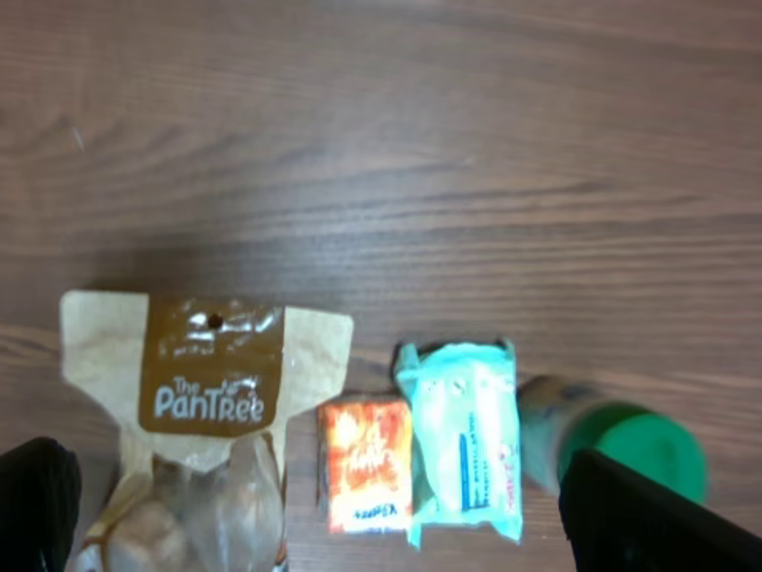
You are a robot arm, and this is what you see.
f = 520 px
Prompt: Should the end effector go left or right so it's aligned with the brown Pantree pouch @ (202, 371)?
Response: Left

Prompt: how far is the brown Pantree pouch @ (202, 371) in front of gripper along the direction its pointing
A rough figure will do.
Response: 140mm

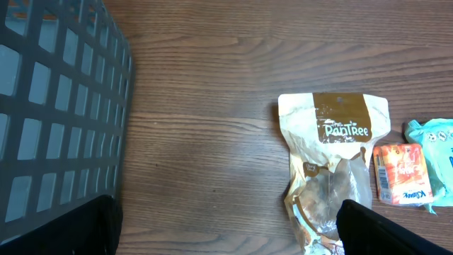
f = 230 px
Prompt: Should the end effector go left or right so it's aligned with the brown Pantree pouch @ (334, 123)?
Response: Right

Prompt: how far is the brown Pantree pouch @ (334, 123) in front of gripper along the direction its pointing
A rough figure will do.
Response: 178mm

